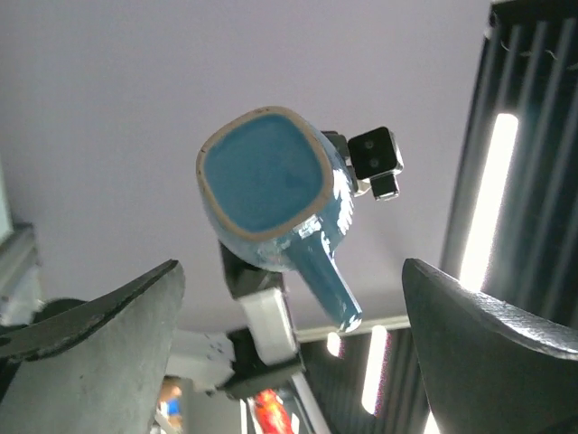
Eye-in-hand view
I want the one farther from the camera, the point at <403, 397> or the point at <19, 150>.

the point at <403, 397>

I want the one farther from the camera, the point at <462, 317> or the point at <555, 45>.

the point at <555, 45>

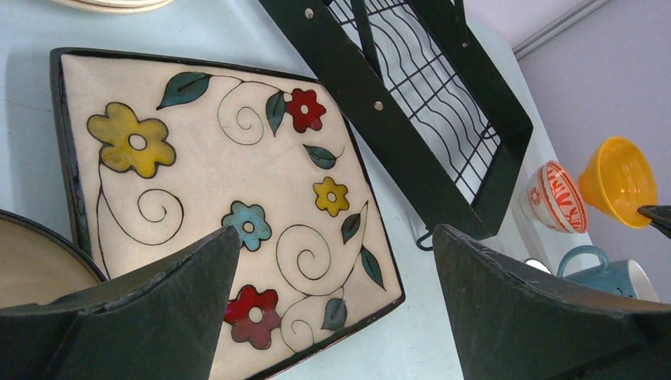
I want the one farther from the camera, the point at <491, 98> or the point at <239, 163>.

the point at <491, 98>

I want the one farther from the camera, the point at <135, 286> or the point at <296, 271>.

the point at <296, 271>

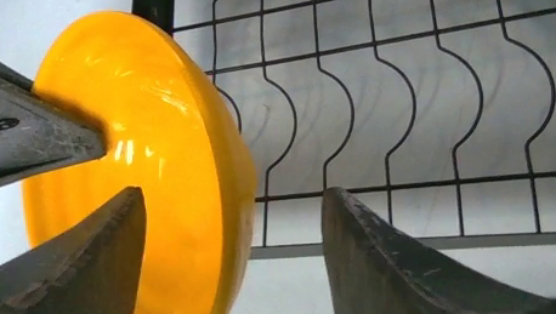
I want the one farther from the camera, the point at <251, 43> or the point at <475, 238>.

the point at <251, 43>

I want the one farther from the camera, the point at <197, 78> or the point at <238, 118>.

the point at <238, 118>

